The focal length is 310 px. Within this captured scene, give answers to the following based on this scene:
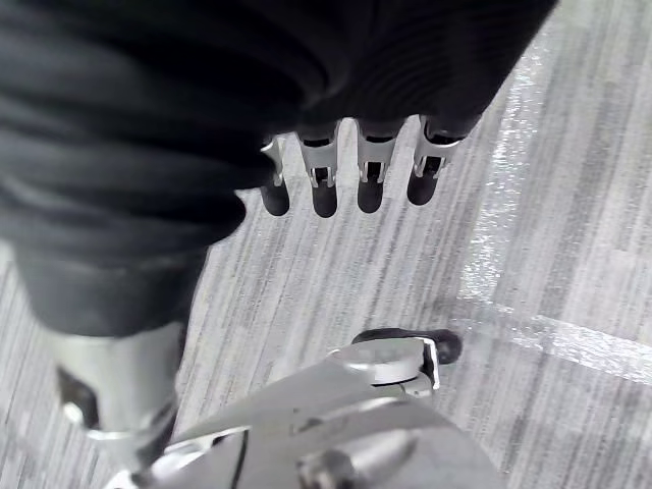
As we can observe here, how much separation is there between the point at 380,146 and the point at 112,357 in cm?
12.6

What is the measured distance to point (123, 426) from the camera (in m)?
0.077

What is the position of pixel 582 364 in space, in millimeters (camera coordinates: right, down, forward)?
(395, 161, 456)

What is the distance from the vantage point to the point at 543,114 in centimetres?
51.5

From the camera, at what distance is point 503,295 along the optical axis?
50.0cm

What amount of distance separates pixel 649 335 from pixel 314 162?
58.0cm

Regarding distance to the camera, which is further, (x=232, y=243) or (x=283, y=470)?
(x=232, y=243)

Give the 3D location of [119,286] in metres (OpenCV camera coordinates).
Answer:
(-0.039, 0.006, 0.061)

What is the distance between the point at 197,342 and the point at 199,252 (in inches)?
26.75

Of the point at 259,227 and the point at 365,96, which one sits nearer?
the point at 365,96

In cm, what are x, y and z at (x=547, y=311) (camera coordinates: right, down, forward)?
(35.8, 8.5, 47.8)

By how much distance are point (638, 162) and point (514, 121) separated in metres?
0.189

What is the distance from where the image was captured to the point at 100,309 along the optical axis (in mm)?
62

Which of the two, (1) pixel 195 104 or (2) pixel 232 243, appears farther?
(2) pixel 232 243

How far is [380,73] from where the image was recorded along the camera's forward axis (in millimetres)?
67

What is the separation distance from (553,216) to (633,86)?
24.6 centimetres

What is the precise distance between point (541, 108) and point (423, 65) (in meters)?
0.611

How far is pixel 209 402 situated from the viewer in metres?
0.639

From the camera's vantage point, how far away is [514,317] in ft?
1.611

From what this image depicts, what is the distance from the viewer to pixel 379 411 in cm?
19.5

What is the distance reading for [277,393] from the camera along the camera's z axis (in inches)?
8.78

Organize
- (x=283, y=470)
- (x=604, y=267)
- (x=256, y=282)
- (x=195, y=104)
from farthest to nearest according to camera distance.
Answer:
(x=256, y=282) > (x=604, y=267) > (x=283, y=470) > (x=195, y=104)

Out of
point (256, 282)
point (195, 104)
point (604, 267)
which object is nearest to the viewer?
point (195, 104)
